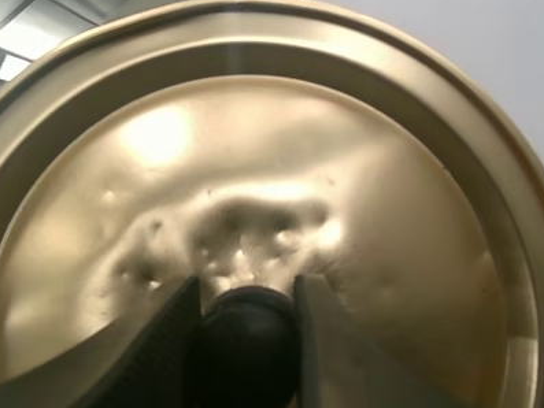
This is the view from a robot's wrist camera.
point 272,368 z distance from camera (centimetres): 11.4
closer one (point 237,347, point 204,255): point 237,347
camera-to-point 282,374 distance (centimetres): 11.5
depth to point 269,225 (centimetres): 13.6
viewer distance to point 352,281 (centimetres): 13.6
